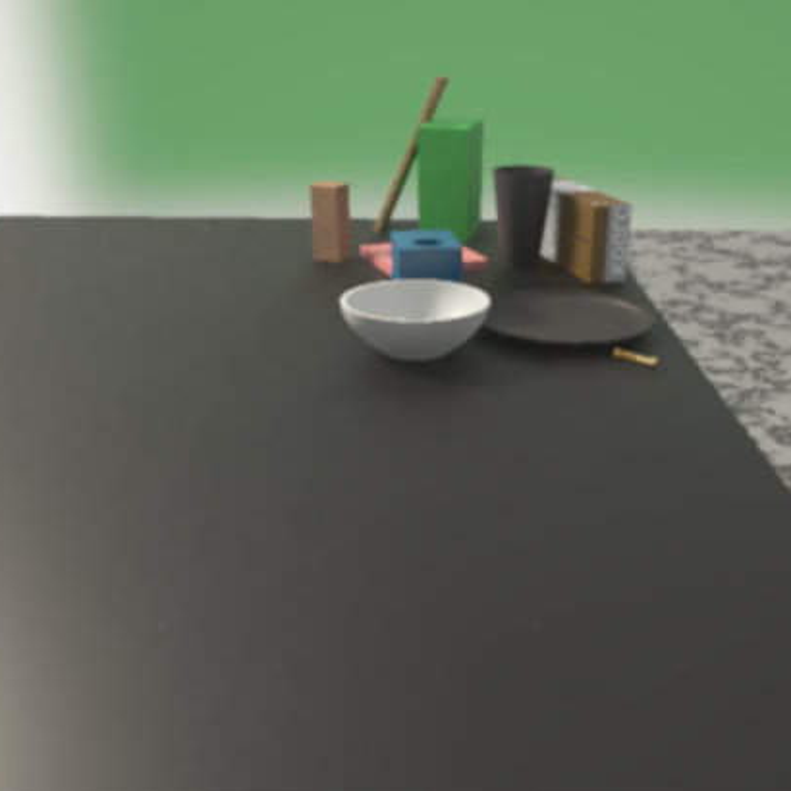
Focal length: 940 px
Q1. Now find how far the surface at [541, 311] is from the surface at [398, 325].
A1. 7.3 inches

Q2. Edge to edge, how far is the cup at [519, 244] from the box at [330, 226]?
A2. 5.7 inches

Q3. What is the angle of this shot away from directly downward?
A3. 69 degrees

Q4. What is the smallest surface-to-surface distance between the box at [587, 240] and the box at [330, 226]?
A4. 7.6 inches

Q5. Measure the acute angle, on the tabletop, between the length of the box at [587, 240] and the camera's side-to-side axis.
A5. 76 degrees

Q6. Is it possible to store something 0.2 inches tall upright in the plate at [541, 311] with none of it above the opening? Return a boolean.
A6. true

